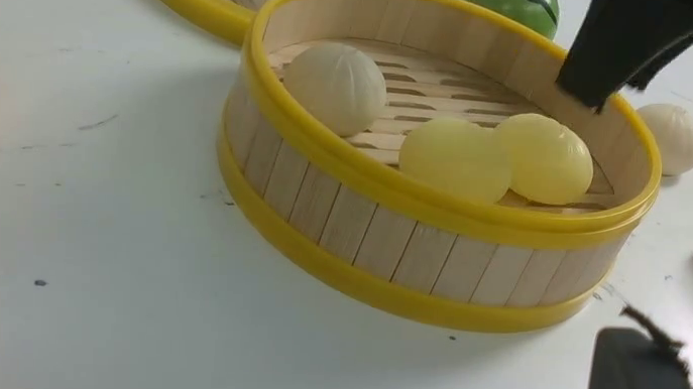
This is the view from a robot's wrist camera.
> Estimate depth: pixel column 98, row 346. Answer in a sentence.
The scene depth at pixel column 98, row 346 is 34.4 cm.
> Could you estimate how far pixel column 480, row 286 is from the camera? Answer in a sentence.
The distance from the camera to pixel column 480, row 286 is 40.0 cm.
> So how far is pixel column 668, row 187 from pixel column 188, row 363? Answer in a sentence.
distance from pixel column 668, row 187 to pixel column 188, row 363 is roughly 36.4 cm
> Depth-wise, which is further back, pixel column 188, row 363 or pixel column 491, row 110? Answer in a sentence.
Out of pixel column 188, row 363 and pixel column 491, row 110, the one further from the camera is pixel column 491, row 110.
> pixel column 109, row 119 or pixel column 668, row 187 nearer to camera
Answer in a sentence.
Between pixel column 109, row 119 and pixel column 668, row 187, the one more in the foreground is pixel column 109, row 119.
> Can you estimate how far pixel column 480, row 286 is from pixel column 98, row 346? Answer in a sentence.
The distance of pixel column 98, row 346 from pixel column 480, row 286 is about 16.3 cm.
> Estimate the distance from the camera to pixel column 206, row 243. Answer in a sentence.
The z-distance from the camera to pixel column 206, row 243 is 40.9 cm.
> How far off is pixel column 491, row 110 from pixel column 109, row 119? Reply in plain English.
Straight-line distance, pixel column 109, row 119 to pixel column 491, row 110: 22.0 cm.
